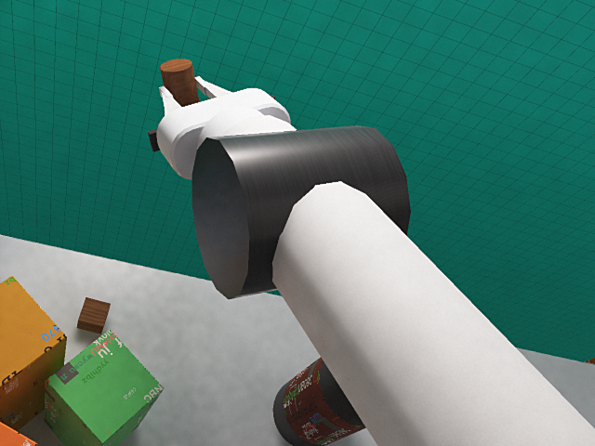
- Let me know how far beyond the cylinder at <180, 81> the cube at <93, 315> sits along the viewing direction. In mm, please. No need to be exact.
- About 106 mm
- Give me the difference in range between point <273, 410> and point <323, 183>, the first being farther. In mm, please. No need to be exact.
- About 368 mm
- How far from the cube at <93, 315> is the box at <99, 395>? In mm, please. No need to be exact.
- About 198 mm
- How far away from the viewer does point <117, 373> sit? In mm, please. No need to be exact.
- About 545 mm
